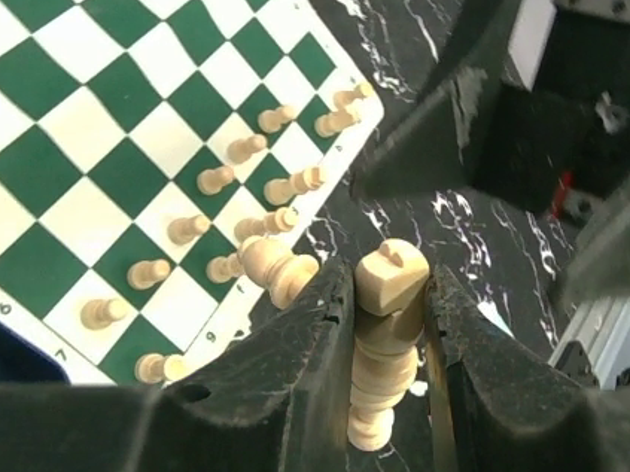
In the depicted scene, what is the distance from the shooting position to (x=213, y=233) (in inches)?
16.64

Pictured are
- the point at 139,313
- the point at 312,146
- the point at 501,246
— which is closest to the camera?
the point at 139,313

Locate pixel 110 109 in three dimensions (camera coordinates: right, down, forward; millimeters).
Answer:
(-118, -75, 392)

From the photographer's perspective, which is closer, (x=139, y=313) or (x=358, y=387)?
(x=358, y=387)

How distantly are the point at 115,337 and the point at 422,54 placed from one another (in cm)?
39.5

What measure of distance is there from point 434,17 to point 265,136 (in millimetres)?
276

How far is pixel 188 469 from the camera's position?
37 mm

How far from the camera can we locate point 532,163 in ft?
0.85

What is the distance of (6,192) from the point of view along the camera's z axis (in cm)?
34.8

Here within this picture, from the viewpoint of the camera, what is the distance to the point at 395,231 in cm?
53.7

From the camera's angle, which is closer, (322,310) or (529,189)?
(322,310)

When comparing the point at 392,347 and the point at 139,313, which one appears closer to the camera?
the point at 392,347

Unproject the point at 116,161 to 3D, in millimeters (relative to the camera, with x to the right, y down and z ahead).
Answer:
(-113, -44, 389)

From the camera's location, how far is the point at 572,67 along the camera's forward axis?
0.836ft

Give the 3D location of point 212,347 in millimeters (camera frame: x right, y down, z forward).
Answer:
(-61, 67, 409)

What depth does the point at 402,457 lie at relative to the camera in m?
0.50

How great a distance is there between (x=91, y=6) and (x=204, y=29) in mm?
76

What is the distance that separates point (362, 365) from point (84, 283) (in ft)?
0.83

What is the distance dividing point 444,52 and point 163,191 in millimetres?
217

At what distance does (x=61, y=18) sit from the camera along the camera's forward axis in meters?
0.38

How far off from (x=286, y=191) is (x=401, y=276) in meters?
0.32

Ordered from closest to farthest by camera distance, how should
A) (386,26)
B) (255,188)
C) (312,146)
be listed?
(255,188)
(312,146)
(386,26)

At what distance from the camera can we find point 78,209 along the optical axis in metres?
0.37
